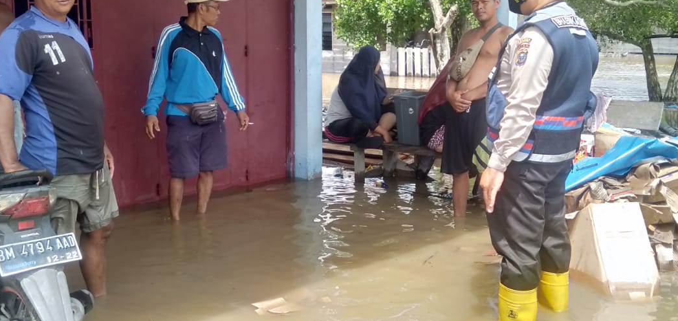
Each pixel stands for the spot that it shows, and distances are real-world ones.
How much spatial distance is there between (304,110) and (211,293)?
3.50m

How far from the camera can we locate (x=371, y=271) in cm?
481

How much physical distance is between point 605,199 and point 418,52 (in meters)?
17.5

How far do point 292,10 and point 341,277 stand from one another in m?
3.74

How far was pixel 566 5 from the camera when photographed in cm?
383

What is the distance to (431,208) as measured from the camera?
6596mm

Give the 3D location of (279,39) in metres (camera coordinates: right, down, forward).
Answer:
(-0.63, -1.27, 7.55)

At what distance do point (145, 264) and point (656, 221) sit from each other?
3.55m

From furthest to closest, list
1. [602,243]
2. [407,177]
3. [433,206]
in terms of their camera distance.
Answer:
1. [407,177]
2. [433,206]
3. [602,243]

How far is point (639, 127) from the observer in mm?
8866

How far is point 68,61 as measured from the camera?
11.3 ft

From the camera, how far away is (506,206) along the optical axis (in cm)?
378

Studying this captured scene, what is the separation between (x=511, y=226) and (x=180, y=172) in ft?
9.96

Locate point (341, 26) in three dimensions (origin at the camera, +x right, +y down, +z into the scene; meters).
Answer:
(0.06, -2.94, 15.75)

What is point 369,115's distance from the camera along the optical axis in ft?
25.5

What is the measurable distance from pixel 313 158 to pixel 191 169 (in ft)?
6.84

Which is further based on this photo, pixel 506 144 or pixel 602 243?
pixel 602 243

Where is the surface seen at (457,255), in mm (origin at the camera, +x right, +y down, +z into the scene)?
(846, 679, 5172)

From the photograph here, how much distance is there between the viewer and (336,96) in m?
7.89

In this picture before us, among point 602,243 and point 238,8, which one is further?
point 238,8

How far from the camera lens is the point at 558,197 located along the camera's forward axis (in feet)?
12.7

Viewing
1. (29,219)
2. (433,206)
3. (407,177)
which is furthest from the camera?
(407,177)

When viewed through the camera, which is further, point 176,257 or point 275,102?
point 275,102
